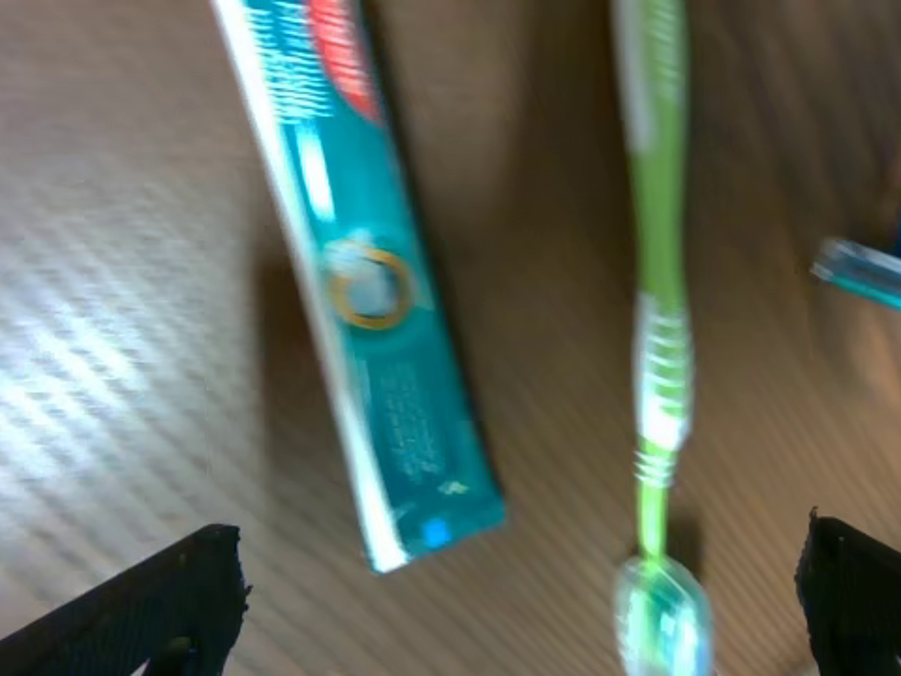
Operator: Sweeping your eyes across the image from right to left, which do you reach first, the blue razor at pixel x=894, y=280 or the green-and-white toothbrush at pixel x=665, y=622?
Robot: the blue razor
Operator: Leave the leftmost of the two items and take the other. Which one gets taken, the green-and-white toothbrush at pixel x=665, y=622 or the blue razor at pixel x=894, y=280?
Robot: the blue razor
